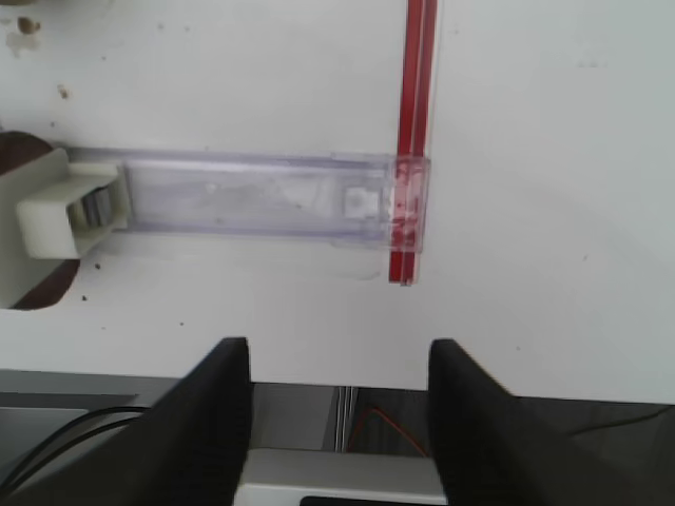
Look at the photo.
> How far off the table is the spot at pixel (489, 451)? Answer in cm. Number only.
12.9
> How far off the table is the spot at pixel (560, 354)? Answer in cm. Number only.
0.0
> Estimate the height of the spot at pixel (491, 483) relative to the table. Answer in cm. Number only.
13.2
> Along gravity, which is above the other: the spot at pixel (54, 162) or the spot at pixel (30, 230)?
spot at pixel (30, 230)
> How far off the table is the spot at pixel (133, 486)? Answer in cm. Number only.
14.5
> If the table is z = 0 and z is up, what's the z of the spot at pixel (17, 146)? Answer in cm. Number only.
3.1
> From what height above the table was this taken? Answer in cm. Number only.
19.1
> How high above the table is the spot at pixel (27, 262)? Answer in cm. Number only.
4.8
